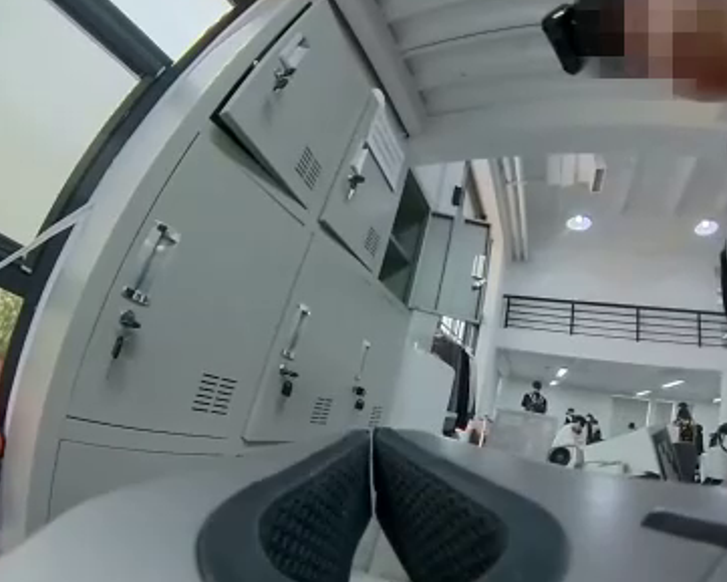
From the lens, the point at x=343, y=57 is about 24.2 inches away.
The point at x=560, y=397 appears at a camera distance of 217.4 inches.
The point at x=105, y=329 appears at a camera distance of 12.3 inches.
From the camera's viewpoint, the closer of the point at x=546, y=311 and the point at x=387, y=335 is the point at x=387, y=335.
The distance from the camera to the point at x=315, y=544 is 2.8 inches.
